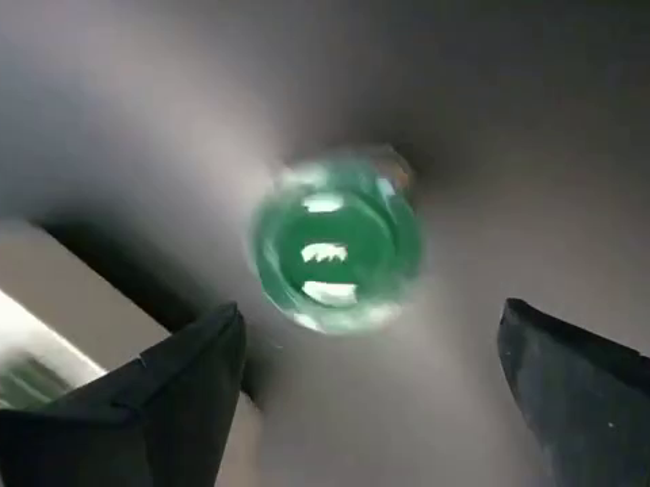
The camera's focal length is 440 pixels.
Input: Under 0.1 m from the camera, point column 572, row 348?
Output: Yes.
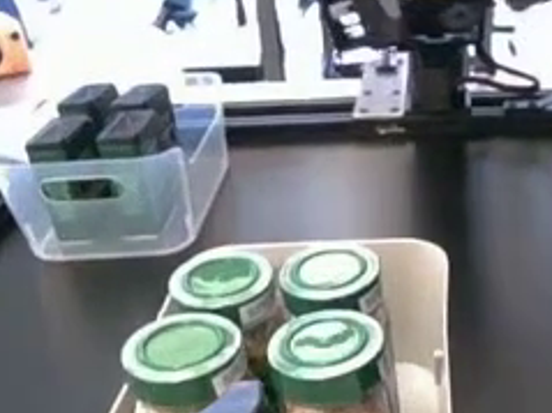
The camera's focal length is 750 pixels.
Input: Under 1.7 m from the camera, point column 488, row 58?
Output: Yes.
